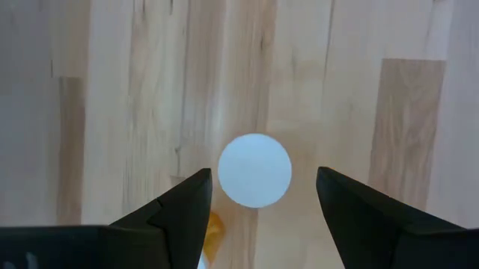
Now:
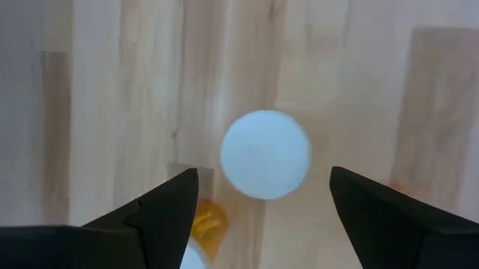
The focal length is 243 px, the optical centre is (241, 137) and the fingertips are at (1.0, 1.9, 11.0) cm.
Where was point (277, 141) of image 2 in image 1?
[265, 160]
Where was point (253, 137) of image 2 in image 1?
[245, 156]
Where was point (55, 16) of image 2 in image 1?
[72, 46]
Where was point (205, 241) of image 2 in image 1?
[205, 245]
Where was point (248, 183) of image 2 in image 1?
[241, 194]
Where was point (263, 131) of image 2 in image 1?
[253, 152]
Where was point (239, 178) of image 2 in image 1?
[233, 191]
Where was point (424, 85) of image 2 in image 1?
[394, 106]
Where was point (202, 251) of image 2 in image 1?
[204, 254]
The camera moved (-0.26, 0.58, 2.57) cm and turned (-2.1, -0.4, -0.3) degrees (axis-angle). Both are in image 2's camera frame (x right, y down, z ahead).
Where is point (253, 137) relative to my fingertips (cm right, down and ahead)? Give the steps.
Same point in image 1: (245, 156)
Lens distortion: small
With the camera's turn undone = (245, 156) rotated by (2.1, 0.4, 0.3) degrees = (247, 147)
Disparity in y = 147 - 137 = 10 px
Pixels from centre = 147 - 137 = 10 px
Depth = (focal length * move down - pixels from centre * move ahead) / disparity = (243 * 0.58 - 10 * 2.57) / 10 = (140.94 - 25.7) / 10 = 115.24 / 10 = 11.5 cm
Right of the camera = (x - centre x) * depth / focal length = (253 - 241) * 11.5 / 243 = 0.6 cm
Down from the camera = (y - centre y) * depth / focal length = (137 - 137) * 11.5 / 243 = 0.0 cm
Offset = (right, down, depth) - fingertips = (0.6, 0.0, 11.5) - (1.0, 1.9, 11.0) = (-0.4, -1.9, 0.5) cm
Between the fingers? maybe
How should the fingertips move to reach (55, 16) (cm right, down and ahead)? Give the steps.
Same point in image 1: (72, 46)
Lens distortion: small
With the camera's turn undone = (72, 46) rotated by (2.1, 0.4, 0.3) degrees = (73, 35)
Disparity in y = 35 - 16 = 19 px
Pixels from centre = 35 - 137 = -102 px
Depth = (focal length * move down - pixels from centre * move ahead) / disparity = (243 * 0.58 - (-102) * 2.57) / 19 = (140.94 - (-262.14)) / 19 = 403.08 / 19 = 21.2 cm
Right of the camera ~ -16.5 cm
Down from the camera ~ -10.7 cm
Offset = (right, down, depth) - fingertips = (-16.5, -10.7, 21.2) - (1.0, 1.9, 11.0) = (-17.5, -12.6, 10.2) cm
Between the fingers? no
